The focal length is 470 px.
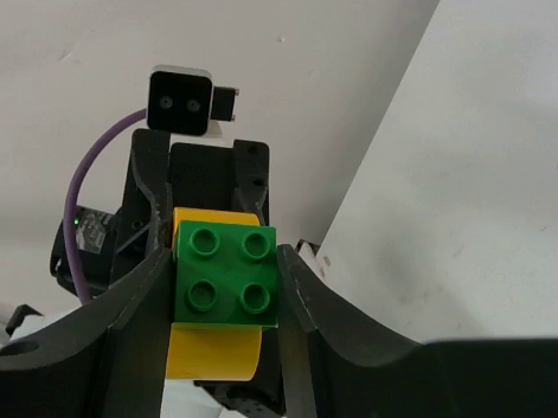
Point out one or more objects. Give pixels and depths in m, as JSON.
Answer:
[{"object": "studded green brick", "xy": [224, 274], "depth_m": 0.142}]

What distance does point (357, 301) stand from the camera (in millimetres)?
548

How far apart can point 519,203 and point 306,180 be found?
41.2 cm

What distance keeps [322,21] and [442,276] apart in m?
0.417

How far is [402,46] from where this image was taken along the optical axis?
696 mm

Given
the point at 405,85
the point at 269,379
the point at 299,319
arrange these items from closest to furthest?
the point at 299,319 → the point at 269,379 → the point at 405,85

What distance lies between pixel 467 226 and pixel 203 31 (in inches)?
17.39

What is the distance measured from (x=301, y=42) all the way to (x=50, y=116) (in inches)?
14.87

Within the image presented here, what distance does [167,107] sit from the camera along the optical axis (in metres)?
0.302

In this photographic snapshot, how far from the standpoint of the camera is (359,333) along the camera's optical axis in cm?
8.0

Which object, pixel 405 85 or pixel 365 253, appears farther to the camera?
pixel 405 85

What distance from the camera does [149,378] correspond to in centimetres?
10.3

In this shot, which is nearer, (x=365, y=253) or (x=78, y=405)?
(x=78, y=405)

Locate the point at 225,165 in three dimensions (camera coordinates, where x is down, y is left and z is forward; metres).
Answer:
(-0.027, 0.033, 0.289)

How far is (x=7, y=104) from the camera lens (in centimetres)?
62.8

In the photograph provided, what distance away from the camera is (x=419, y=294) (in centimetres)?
44.1

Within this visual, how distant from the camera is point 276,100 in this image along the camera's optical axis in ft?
2.280

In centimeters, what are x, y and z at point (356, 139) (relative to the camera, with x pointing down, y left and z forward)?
(-10.9, -11.9, 73.7)
